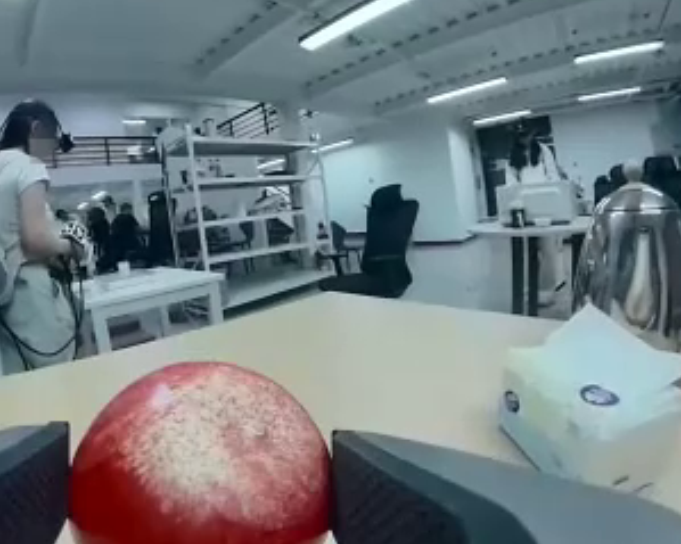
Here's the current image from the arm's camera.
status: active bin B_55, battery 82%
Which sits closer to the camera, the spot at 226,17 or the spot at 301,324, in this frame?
spot at 301,324
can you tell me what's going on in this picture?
a gripper is holding a round red fruit over a pale table in a big workspace, with shelves, furniture and people in the background.
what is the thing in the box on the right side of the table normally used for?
tissues are normally used for wiping your hands, face or nose.
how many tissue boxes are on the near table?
just one
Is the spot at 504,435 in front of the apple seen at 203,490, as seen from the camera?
No
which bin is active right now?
the active bin is B_55.
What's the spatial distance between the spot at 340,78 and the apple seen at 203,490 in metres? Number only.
5.231
